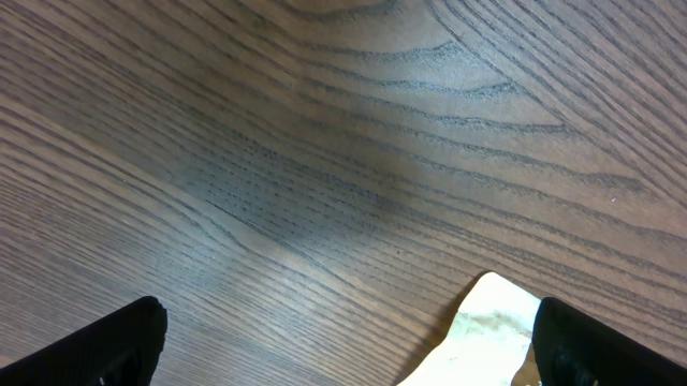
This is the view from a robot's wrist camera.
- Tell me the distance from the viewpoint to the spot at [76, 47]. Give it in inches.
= 5.8
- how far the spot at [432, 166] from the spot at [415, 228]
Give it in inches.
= 1.3
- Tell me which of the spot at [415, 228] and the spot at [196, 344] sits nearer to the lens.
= spot at [415, 228]
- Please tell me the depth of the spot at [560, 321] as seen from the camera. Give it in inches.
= 3.1
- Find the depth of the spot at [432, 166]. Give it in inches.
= 6.6
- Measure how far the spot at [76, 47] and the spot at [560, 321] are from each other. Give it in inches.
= 7.9
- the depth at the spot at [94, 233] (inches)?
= 7.1
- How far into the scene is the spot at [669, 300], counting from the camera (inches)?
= 7.7
